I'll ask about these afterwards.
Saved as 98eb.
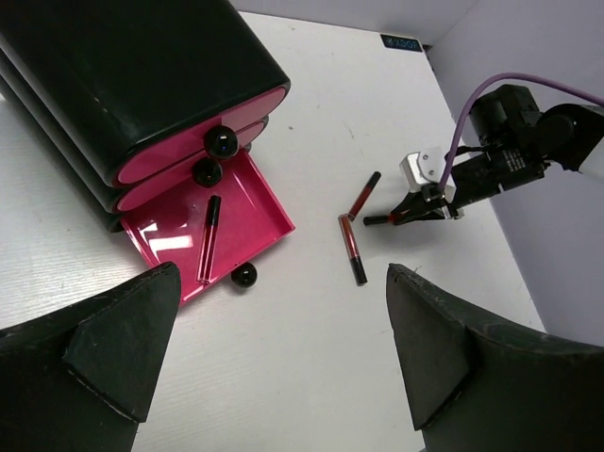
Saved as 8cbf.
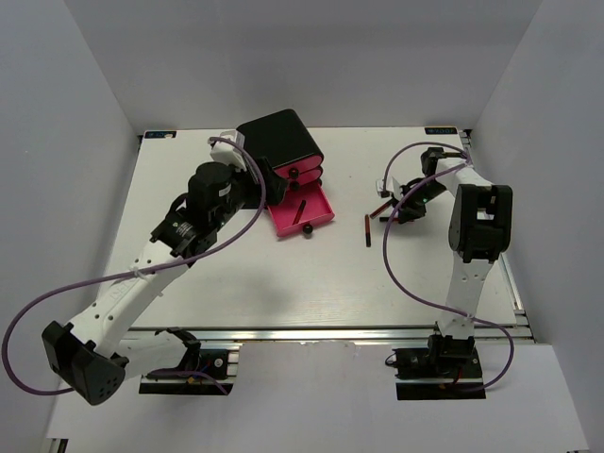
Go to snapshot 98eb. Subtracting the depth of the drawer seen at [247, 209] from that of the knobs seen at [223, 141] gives -0.156 m.
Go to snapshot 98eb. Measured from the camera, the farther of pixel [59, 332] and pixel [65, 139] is pixel [65, 139].
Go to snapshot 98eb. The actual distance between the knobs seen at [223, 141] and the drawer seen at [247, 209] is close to 0.164 m.
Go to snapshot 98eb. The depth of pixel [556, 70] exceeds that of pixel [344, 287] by 0.126 m.
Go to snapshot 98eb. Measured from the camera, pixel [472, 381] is 0.077 m away.
